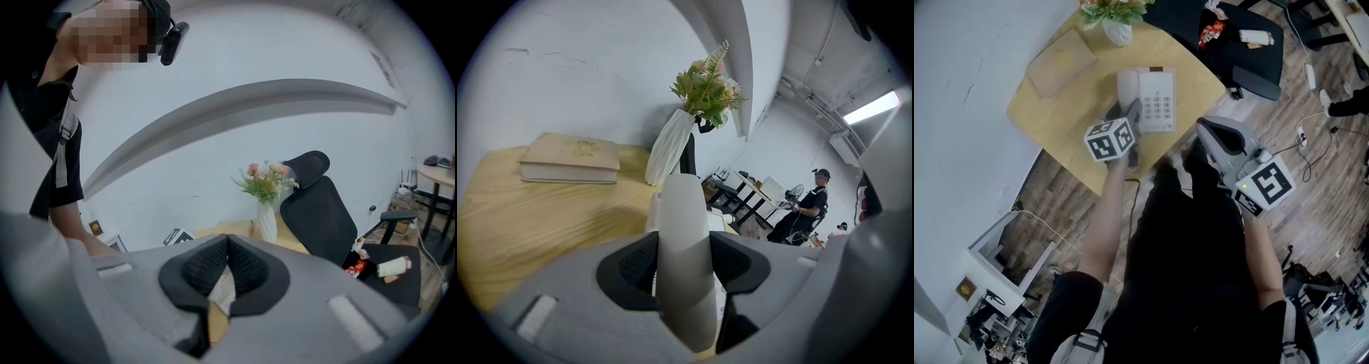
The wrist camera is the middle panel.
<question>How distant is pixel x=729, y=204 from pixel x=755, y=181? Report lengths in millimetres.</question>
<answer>1020 mm</answer>
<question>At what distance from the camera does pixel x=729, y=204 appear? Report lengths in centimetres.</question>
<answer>245.1 cm</answer>
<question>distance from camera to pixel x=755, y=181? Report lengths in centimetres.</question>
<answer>161.0 cm</answer>
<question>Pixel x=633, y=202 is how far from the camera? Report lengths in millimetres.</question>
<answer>228 mm</answer>
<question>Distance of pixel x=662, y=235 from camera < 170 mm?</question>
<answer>yep</answer>
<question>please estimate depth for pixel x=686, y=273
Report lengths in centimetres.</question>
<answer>6.9 cm</answer>
